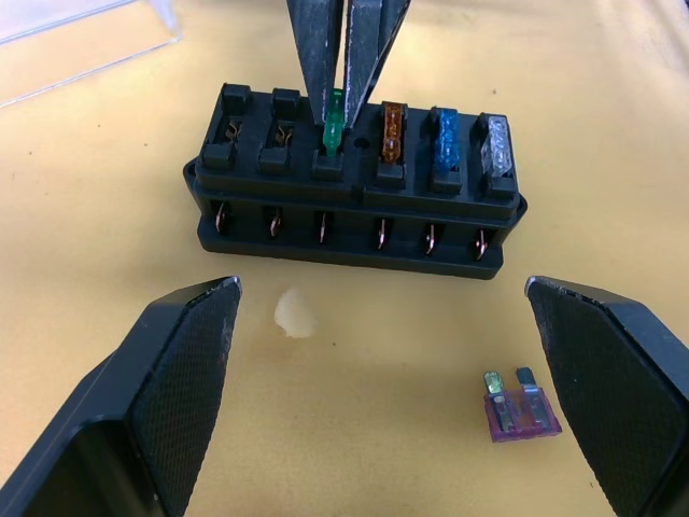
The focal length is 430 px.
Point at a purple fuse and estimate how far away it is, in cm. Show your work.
Location: (522, 411)
Edges: (516, 370), (526, 438)
Span in pixels = √((526 − 516)² + (438 − 370)²) = 69 px
Actual span ≈ 1.8 cm
Distance from the camera = focal length × actual span ÷ span in pixels = 430 × 1.8 ÷ 69 = 11.2 cm
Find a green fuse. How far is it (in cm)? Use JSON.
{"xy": [335, 121], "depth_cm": 11.3}
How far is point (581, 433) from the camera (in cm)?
8.0
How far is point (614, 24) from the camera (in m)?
0.21
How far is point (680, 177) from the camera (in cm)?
16.1
